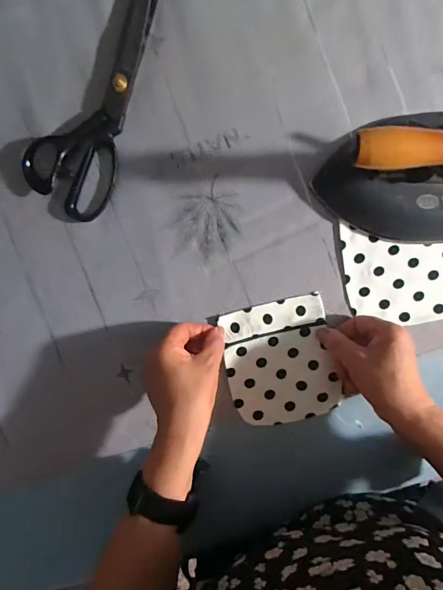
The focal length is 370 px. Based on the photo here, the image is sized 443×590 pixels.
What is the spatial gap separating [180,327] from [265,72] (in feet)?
0.950

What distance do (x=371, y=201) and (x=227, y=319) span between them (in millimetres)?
198

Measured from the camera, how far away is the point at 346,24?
1.328ft

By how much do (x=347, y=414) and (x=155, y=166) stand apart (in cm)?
35.3

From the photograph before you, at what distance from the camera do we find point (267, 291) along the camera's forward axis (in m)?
0.420

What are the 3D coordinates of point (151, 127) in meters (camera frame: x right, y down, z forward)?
(-0.076, -0.183, 0.418)

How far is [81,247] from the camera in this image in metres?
0.435

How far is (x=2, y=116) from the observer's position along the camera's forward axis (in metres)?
0.434

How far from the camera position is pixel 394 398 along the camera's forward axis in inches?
13.06

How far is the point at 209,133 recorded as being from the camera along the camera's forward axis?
0.417 m

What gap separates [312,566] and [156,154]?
1.329ft

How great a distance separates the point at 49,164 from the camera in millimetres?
425

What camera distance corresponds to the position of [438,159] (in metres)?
0.295

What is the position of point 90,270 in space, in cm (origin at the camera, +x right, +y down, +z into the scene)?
(-15.1, -2.8, 43.7)

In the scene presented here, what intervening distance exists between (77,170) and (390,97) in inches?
13.77

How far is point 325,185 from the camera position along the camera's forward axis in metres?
0.400

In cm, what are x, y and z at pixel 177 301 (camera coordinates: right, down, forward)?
(-5.0, 0.8, 42.8)

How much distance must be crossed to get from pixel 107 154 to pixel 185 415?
0.965 feet
